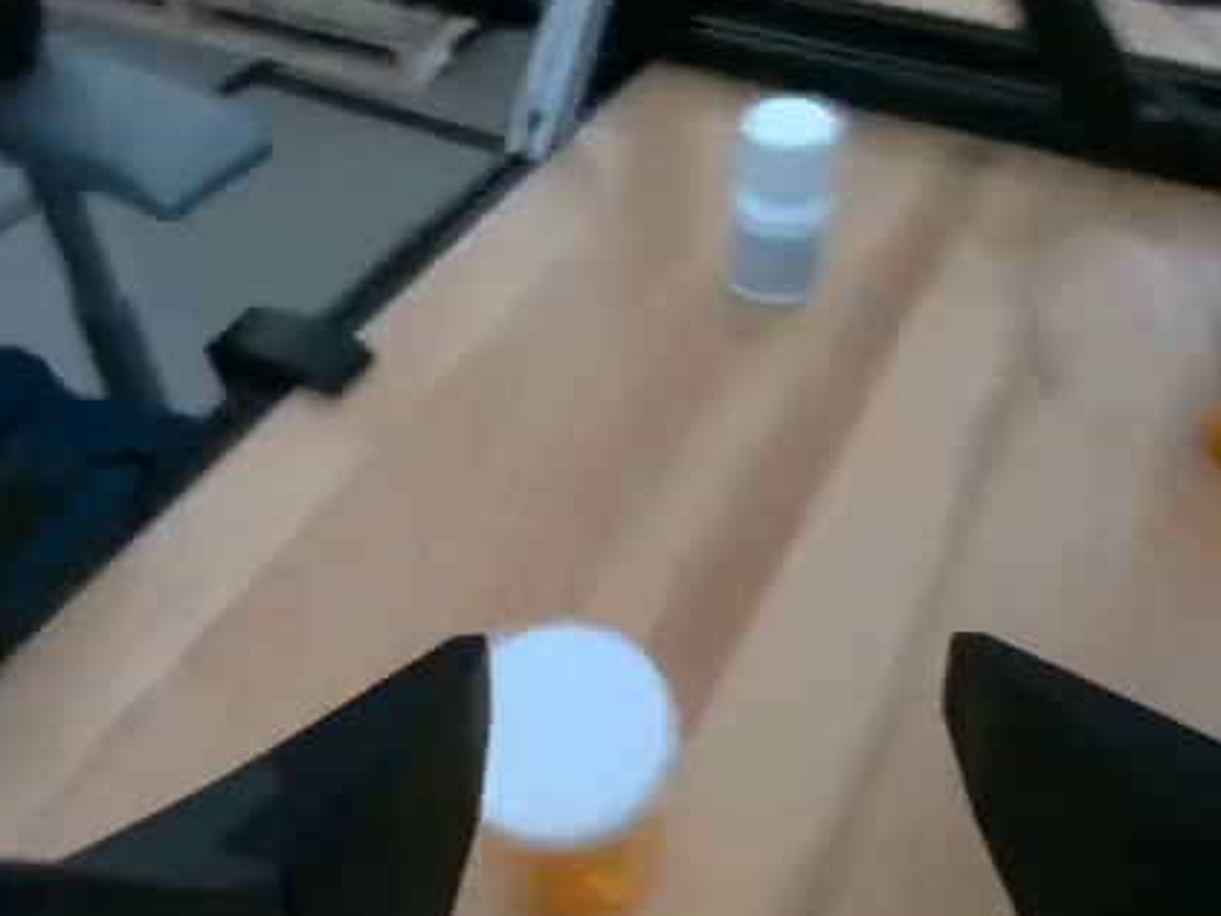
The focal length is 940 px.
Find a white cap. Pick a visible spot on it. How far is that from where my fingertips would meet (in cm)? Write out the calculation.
Where the fingertips would meet: pixel (719, 671), depth ~ 10.9 cm
White cap: pixel (584, 711), depth ~ 18.0 cm
Ahead = object depth - fingertip depth = 18.0 - 10.9 = 7.1 cm
Right of the fingertips ~ -1.9 cm
Down from the fingertips ~ 2.0 cm
Total distance = sqrt(ahead**2 + right**2 + down**2) = sqrt(7.1**2 + (-1.9)**2 + 2.0**2) = 7.6 cm
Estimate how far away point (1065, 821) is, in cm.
8.2
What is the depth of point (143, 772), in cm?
24.4
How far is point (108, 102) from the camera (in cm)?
54.2
